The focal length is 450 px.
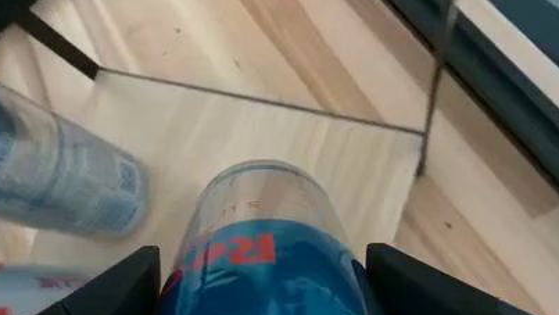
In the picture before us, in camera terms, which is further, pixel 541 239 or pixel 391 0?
pixel 391 0

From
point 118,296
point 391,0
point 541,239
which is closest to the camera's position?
point 118,296

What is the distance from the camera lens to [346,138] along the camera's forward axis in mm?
224

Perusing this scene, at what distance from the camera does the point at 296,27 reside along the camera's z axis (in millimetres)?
299

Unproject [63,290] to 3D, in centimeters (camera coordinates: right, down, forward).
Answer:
(-9.5, 5.8, 18.4)

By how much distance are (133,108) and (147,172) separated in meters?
0.04

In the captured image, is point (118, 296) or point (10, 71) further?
point (10, 71)

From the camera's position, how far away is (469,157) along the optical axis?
0.819 feet

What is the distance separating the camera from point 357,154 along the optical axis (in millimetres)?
220

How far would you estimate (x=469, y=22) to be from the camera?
25.2cm

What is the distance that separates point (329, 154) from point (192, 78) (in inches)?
5.20

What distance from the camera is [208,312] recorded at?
0.232 feet

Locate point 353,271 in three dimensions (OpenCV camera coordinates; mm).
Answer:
(14, 22, 89)

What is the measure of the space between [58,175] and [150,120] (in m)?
0.09

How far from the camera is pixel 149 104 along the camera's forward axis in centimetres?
26.1

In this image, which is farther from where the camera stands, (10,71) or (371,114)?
(10,71)

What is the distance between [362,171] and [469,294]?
0.14 meters

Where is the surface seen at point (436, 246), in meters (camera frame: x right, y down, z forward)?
(0.080, 0.047, 0.241)

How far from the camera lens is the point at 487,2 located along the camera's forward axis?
0.868 ft

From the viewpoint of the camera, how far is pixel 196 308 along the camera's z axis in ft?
0.24

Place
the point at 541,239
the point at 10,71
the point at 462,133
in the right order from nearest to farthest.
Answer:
the point at 541,239 < the point at 462,133 < the point at 10,71

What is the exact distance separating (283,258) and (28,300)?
13.5cm

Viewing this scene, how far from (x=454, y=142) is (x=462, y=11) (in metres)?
0.07
